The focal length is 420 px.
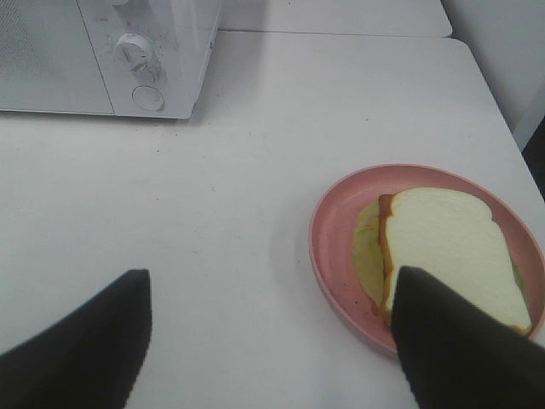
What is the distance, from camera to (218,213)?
441 mm

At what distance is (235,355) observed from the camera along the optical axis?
1.123 ft

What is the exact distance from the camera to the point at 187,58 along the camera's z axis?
1.603 ft

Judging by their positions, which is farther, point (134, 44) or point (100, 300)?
point (134, 44)

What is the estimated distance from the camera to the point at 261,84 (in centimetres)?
59.8

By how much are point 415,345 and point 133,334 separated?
0.069 metres

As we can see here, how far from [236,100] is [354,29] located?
26.6 cm

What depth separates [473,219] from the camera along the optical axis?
37.3cm

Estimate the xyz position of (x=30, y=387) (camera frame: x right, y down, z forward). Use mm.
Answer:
(-36, 30, 64)

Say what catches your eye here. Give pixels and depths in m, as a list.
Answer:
- round pink plate [334,248]: 0.399 m
- sandwich [447,255]: 0.347 m

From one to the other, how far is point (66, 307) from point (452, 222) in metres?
0.342

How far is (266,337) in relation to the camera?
0.352m

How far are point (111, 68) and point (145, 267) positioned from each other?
226 mm

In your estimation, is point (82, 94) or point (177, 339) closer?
point (177, 339)

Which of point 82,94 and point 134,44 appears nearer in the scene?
point 134,44

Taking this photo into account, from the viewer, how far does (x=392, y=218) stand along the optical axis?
0.377 meters

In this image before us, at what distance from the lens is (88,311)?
9.1 centimetres

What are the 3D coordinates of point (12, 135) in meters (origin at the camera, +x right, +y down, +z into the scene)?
(-0.314, -0.063, 0.519)
